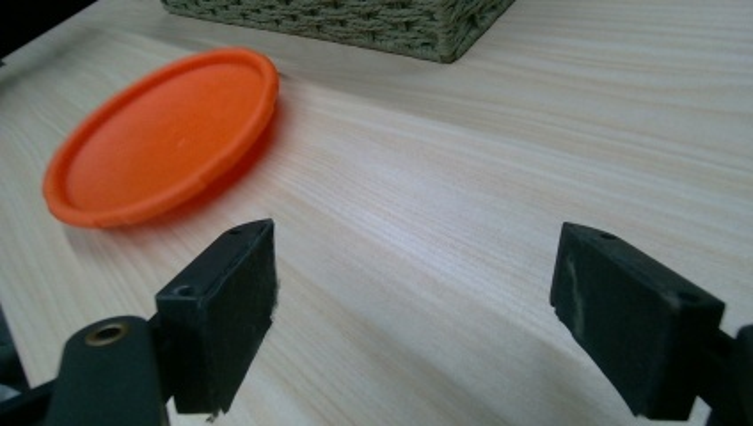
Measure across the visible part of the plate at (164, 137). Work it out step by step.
True span ≈ 14.0 cm
Edges: (47, 201), (277, 86)
Apparent span = sqrt((277 - 47)^2 + (201 - 86)^2) = 257 px
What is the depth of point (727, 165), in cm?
13.6
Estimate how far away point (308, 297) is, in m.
0.153
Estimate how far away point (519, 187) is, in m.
0.156
